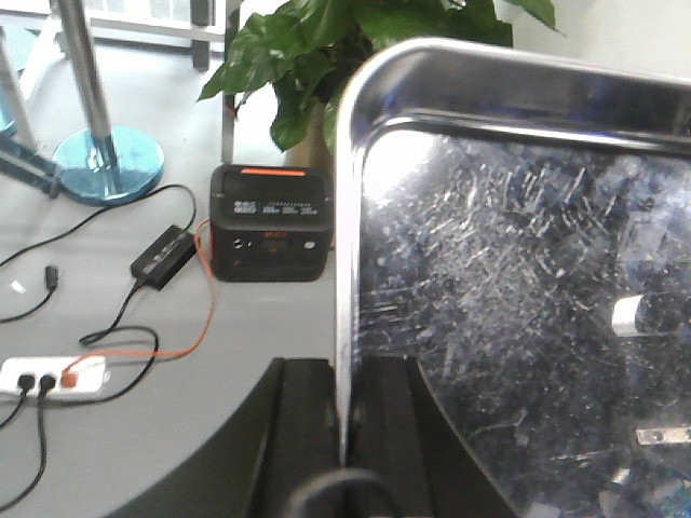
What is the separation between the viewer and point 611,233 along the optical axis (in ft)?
0.575

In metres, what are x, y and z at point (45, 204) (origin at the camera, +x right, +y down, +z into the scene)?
(-0.832, -0.083, 1.557)

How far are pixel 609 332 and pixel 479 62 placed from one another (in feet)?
0.309

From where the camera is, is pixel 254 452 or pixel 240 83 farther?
pixel 240 83

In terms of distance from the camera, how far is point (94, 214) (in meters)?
1.412

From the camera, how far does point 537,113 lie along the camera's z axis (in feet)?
0.588

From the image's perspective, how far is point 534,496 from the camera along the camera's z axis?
15.6cm

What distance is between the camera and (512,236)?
16.4 cm

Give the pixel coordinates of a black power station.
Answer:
[270, 221]

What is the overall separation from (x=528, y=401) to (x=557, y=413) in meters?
0.011

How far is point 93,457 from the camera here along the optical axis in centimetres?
102.0

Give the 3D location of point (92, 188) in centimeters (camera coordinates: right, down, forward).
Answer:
(-73.3, -13.7, 163.5)

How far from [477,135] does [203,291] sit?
4.178 ft

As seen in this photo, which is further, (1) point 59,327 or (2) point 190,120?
(2) point 190,120

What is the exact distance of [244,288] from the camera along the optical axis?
1449 mm

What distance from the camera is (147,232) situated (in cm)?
146.0

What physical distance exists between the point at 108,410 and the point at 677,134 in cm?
111.9

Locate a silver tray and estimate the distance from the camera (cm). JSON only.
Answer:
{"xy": [518, 291], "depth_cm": 16.1}

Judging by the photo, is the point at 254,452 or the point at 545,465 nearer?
the point at 254,452
